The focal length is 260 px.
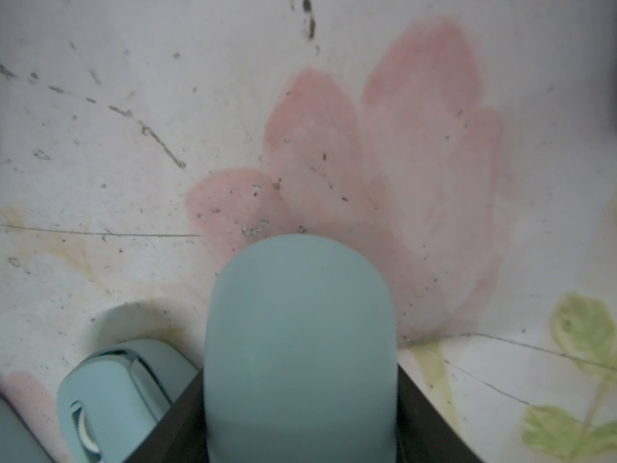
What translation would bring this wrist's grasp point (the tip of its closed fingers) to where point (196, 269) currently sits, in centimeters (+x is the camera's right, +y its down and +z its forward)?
(-4.1, -3.5, 0.5)

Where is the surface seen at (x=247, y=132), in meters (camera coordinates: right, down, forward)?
(-0.020, -0.030, 0.082)

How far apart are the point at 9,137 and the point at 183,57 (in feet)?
0.237

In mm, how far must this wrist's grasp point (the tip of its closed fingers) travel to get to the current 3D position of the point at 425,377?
56

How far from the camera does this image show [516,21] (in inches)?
2.71

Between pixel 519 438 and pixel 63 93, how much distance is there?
21.9 centimetres

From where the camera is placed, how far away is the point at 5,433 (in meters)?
0.134

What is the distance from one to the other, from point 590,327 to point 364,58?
119mm

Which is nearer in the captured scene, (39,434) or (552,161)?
(552,161)

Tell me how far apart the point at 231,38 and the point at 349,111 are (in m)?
0.039

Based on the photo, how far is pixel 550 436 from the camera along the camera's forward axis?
4.68 inches

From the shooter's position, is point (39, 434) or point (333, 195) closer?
point (333, 195)

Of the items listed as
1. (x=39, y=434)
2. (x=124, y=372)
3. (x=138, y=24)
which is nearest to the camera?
(x=138, y=24)

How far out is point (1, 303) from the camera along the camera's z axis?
0.376ft

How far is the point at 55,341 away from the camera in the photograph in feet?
0.396

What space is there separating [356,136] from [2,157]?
12.8 centimetres

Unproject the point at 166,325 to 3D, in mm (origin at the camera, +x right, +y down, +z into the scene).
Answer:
(-63, 39, 113)

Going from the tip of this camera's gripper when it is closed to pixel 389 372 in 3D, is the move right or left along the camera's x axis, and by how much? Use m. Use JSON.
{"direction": "right", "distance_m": 0.026}

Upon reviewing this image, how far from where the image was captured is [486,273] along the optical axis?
94 mm

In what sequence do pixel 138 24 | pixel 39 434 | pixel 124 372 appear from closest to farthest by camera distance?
1. pixel 138 24
2. pixel 124 372
3. pixel 39 434

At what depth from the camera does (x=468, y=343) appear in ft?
0.344

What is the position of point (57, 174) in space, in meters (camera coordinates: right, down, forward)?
(-0.092, -0.020, 0.091)

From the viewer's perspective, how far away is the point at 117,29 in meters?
0.073

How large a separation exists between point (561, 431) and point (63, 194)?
222 millimetres

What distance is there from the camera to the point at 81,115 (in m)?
0.083

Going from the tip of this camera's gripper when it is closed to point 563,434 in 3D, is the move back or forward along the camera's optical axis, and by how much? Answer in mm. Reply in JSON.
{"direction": "forward", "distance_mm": 22}
